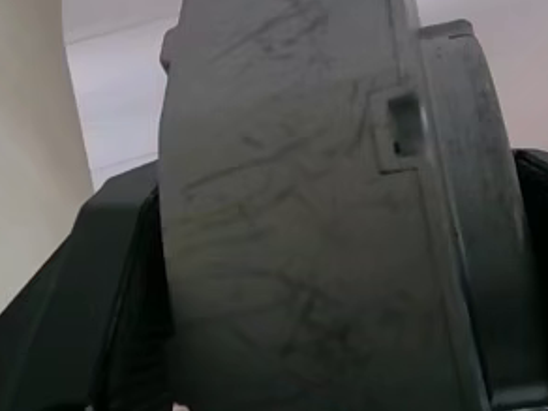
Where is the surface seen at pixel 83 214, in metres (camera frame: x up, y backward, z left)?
(-0.001, -0.082, 0.021)

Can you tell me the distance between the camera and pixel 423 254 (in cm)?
7.4

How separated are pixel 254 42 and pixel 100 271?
3.5 centimetres

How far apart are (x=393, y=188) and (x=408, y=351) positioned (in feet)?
0.053

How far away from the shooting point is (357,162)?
0.078 metres

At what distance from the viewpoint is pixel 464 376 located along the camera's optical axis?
0.072 meters

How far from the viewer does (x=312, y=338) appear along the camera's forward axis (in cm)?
7.5

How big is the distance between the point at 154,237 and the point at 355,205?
0.023 m

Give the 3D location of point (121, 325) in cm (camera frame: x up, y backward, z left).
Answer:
(-1.1, -6.9, 1.4)

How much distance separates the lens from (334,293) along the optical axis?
75 mm

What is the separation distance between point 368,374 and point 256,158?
25 millimetres

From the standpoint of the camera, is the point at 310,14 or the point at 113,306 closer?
the point at 113,306

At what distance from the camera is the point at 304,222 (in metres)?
0.077

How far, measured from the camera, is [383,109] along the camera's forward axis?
0.080 meters

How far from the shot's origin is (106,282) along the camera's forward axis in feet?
0.235

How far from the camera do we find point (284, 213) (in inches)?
3.04

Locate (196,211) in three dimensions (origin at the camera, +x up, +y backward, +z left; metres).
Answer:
(0.000, -0.080, 0.008)
